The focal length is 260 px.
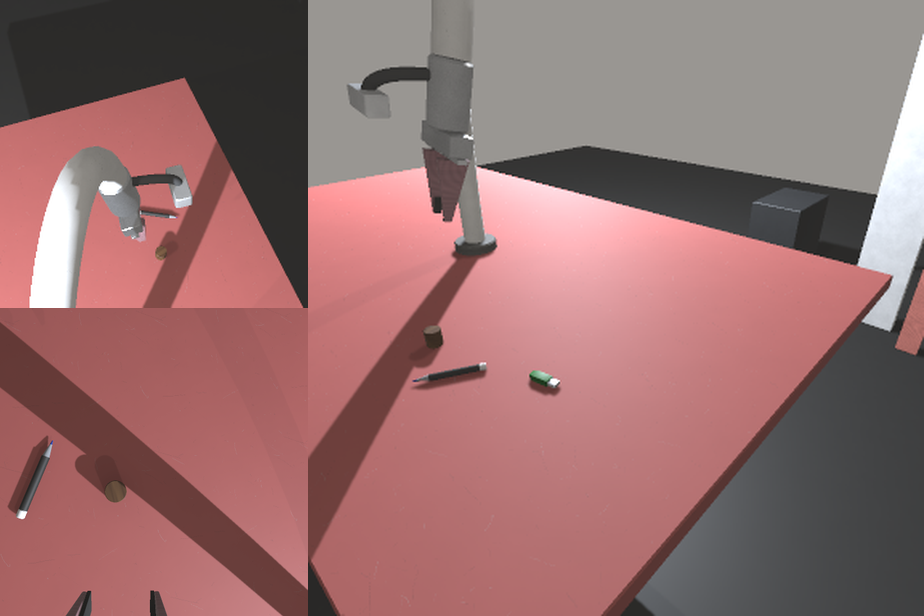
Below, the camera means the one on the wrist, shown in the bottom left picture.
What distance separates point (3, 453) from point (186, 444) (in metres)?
0.219

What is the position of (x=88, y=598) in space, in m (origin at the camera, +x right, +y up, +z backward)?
(-0.031, -0.064, -0.121)

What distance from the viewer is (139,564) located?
0.314 meters

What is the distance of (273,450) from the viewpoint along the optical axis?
13.99 inches

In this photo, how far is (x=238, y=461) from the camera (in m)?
0.345

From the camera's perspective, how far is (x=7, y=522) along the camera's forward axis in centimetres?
29.2

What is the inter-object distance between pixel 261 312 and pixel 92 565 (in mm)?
402

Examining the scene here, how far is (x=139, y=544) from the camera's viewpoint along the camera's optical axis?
1.037ft

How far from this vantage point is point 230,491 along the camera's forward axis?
34.1cm

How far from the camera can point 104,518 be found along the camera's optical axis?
0.311 metres

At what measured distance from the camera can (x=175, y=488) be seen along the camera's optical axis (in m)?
0.328

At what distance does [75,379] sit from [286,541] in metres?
0.342

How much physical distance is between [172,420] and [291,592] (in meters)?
0.272

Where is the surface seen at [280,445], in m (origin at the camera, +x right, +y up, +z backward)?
(0.171, 0.022, -0.358)

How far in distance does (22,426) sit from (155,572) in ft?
0.774

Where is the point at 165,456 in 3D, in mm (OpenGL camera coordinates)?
(14, 6, -329)
